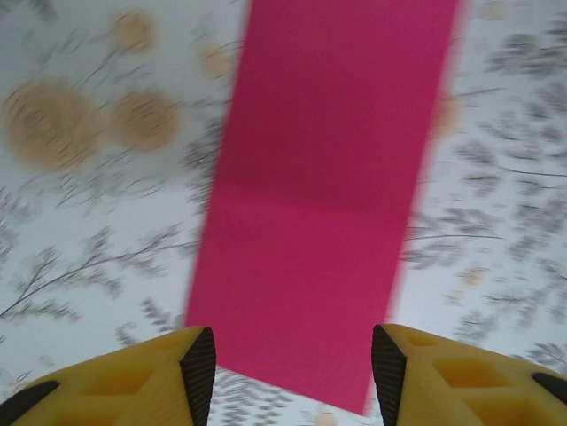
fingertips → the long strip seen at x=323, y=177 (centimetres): 9.5
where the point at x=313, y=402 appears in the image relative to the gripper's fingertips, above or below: below
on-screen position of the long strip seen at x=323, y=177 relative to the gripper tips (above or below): above
